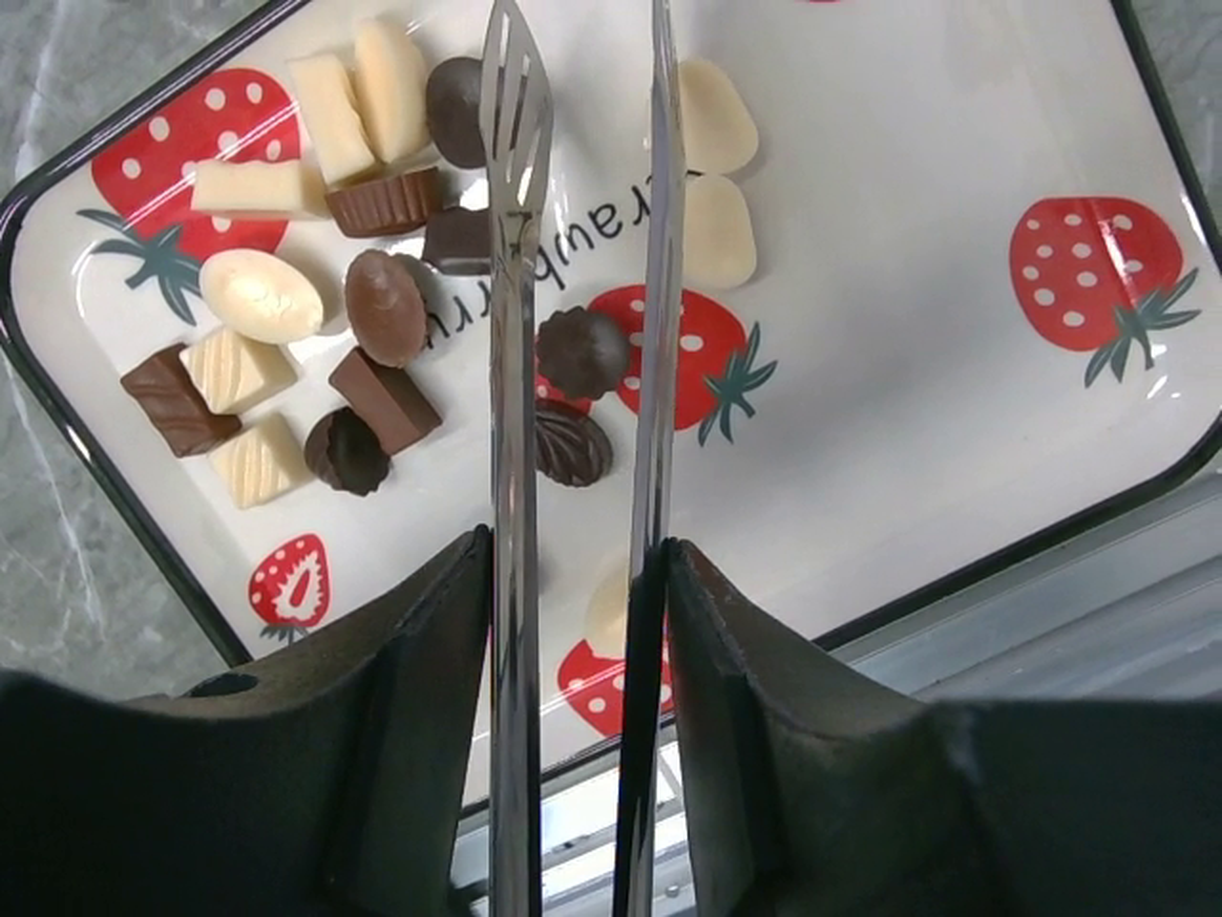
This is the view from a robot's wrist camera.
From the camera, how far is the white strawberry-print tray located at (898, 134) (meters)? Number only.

0.231

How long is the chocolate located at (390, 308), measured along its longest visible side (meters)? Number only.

0.038

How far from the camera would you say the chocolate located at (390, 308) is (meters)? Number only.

0.237

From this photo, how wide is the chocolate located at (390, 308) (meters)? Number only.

0.024

